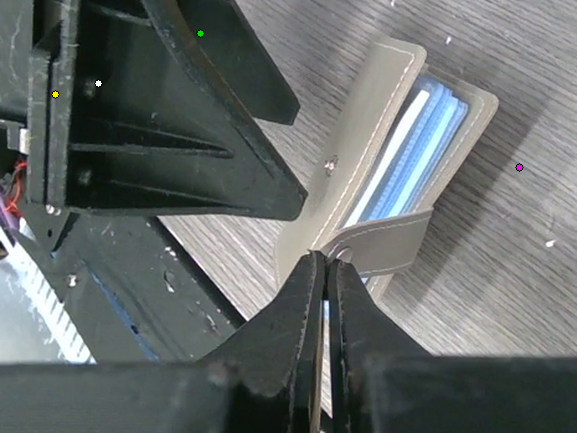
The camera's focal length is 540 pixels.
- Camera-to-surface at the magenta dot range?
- about 20.3 cm
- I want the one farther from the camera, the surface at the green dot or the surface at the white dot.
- the surface at the green dot
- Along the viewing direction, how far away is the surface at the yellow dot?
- about 14.6 cm
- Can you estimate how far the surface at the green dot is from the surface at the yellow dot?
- about 9.8 cm
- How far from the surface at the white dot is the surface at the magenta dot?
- about 15.3 cm
